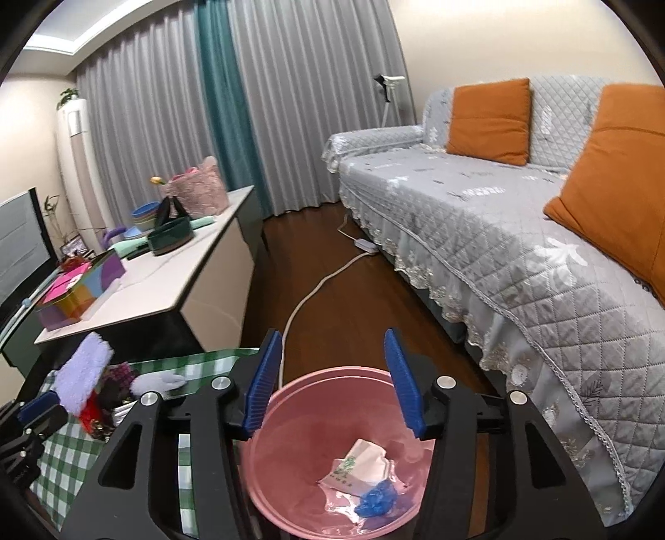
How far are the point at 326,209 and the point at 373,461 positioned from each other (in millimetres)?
1908

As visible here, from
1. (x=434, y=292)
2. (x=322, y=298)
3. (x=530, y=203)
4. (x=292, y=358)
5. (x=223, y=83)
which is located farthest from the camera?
(x=223, y=83)

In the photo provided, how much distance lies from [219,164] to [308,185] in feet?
2.58

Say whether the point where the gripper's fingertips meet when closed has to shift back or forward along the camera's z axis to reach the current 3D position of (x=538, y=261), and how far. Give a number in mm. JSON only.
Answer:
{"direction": "forward", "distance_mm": 140}

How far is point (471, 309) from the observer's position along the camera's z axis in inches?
18.35

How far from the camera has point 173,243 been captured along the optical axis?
0.58m

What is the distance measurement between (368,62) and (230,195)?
67.43 inches

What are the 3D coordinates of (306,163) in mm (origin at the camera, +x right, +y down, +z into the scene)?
(-212, -915, 1993)

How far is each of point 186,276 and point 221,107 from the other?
1832mm

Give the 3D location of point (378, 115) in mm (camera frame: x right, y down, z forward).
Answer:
(398, -1345, 1863)

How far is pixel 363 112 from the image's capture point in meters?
1.86

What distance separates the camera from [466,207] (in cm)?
43.9

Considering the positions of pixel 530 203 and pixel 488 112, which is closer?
pixel 530 203

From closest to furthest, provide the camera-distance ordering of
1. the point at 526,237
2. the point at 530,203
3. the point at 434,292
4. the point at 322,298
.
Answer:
the point at 526,237, the point at 530,203, the point at 434,292, the point at 322,298

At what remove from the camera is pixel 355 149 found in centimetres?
148.5

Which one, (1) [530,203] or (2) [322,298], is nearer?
(1) [530,203]

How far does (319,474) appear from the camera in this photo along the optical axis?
39.1 centimetres

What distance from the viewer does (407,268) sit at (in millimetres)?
741

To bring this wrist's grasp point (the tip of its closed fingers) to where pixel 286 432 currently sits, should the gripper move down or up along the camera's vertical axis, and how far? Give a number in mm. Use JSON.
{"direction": "down", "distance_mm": 207}

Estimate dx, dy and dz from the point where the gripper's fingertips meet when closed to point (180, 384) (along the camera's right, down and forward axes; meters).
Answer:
(-0.221, 0.126, 0.168)

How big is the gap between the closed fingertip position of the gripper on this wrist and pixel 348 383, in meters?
0.26

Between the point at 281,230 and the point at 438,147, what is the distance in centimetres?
122.5

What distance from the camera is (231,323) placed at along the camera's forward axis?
57.1 centimetres

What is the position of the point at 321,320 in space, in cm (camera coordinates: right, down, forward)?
(-3.8, 16.7, 88.0)

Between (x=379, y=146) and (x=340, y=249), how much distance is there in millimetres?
767

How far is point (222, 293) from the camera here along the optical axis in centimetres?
55.9
